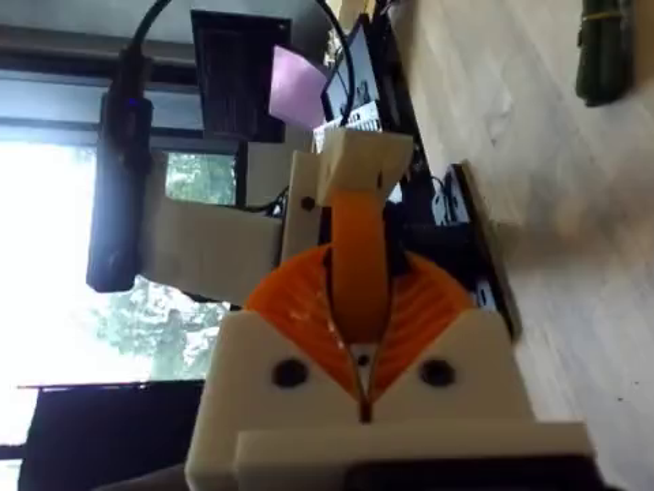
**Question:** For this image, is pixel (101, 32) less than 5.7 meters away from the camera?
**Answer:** Yes

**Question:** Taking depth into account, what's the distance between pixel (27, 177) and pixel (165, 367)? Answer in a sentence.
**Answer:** I get 1.65 meters.

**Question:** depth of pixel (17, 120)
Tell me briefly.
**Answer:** 3.70 meters.

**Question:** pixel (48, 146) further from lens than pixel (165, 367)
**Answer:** Yes

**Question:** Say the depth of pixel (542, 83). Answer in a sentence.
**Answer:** It's about 0.37 meters away.

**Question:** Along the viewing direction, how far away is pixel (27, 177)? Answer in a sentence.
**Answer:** Pixel (27, 177) sits about 3.55 meters away.

